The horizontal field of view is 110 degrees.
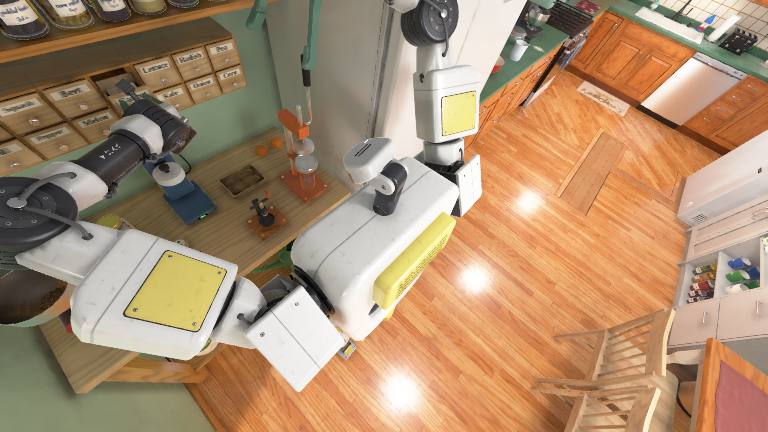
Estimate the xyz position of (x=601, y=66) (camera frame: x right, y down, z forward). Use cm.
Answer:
(326.9, -224.7, 409.1)

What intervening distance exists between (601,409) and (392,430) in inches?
45.41

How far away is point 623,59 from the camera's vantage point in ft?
12.762

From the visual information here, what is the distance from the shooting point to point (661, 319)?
1.357 m

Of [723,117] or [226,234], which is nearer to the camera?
[226,234]

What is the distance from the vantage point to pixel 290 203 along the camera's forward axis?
1294 millimetres

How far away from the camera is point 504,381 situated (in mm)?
1870

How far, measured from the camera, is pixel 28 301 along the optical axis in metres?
0.698

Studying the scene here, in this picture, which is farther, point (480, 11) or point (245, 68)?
point (245, 68)

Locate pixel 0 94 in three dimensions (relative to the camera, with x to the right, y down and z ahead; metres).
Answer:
(-0.934, -0.296, 0.663)

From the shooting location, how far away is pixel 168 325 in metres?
0.386

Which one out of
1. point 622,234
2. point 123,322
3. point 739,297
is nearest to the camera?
point 123,322

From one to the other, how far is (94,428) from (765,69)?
6.501 meters

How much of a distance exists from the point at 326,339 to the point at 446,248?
77.57 inches

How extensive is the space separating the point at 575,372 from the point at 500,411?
676 mm

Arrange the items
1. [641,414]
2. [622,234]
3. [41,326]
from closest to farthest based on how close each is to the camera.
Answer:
[41,326] → [641,414] → [622,234]

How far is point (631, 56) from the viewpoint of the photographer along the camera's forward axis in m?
3.821

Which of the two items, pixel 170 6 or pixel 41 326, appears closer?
pixel 170 6

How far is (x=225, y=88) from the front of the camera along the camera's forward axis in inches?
40.95

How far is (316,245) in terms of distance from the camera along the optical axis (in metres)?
0.520

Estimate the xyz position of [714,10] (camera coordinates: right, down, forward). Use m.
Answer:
(4.260, -2.649, 3.509)

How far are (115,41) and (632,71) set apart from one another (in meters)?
5.560

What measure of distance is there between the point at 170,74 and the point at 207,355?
1425 millimetres
